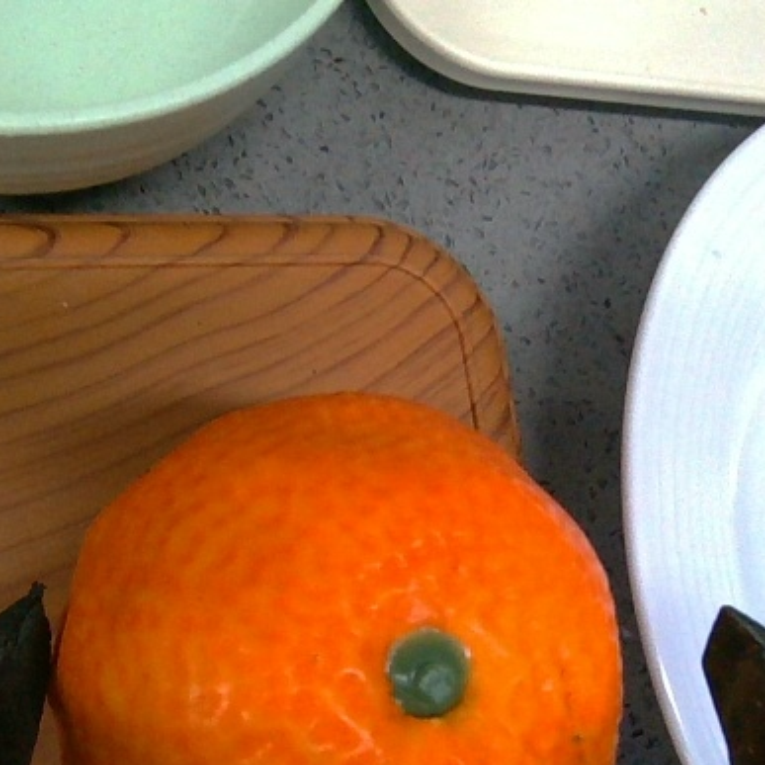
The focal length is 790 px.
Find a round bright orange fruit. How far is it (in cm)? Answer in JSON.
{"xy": [342, 673], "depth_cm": 7.5}
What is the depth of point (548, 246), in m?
0.193
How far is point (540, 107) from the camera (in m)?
0.203
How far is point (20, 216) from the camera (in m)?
0.150
